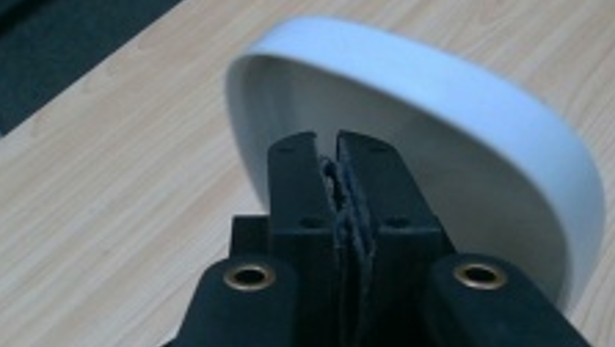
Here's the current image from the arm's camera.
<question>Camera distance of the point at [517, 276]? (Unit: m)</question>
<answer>0.076 metres</answer>
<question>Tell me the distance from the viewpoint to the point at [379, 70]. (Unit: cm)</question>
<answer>9.8 centimetres</answer>
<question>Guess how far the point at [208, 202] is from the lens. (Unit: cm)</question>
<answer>31.1 centimetres</answer>
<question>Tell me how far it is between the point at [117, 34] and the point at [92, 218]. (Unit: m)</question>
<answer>1.246 metres</answer>
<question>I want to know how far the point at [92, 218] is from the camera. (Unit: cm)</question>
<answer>31.7 centimetres</answer>
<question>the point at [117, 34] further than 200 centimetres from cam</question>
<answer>No</answer>
